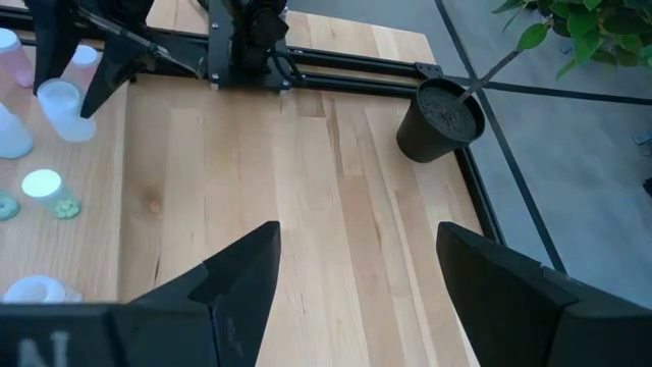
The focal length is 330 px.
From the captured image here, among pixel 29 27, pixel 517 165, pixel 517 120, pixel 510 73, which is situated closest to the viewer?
pixel 29 27

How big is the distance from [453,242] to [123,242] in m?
0.394

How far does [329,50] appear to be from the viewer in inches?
24.92

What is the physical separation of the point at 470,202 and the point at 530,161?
181.8 cm

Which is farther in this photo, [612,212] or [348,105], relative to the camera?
[612,212]

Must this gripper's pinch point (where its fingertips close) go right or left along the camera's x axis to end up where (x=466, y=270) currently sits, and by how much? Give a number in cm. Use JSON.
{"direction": "right", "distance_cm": 2.5}

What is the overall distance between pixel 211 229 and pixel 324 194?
166mm

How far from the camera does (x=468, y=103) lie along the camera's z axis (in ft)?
1.753

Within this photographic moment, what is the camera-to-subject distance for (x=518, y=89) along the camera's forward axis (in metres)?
2.408

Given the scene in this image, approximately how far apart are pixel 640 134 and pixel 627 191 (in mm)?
794

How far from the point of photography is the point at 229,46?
0.517 meters

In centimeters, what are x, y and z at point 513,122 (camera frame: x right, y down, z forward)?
(125.4, -40.8, 219.9)

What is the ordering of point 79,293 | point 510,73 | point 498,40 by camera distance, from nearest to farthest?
point 79,293 → point 510,73 → point 498,40

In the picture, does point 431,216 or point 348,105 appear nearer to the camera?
point 431,216

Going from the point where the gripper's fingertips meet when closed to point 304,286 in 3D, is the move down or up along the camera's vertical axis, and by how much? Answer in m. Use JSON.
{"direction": "down", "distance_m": 0.114}

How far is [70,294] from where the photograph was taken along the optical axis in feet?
0.951

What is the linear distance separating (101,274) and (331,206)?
28.5 cm

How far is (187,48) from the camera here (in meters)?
0.291

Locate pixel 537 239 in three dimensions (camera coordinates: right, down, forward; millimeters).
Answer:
(1144, 309, 1776)

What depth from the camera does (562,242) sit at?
5.980 ft

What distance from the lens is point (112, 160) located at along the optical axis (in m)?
0.366

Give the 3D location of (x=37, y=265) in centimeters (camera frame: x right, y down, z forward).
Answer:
(-27.4, 7.8, 30.1)

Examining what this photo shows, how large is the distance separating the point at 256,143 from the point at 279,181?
0.071 m

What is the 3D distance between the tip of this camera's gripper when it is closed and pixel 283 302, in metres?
0.323

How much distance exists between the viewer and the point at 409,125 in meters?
0.528

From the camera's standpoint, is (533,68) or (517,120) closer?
(517,120)

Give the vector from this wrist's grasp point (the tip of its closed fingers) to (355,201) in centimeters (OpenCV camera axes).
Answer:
(2.8, 1.0, 38.8)
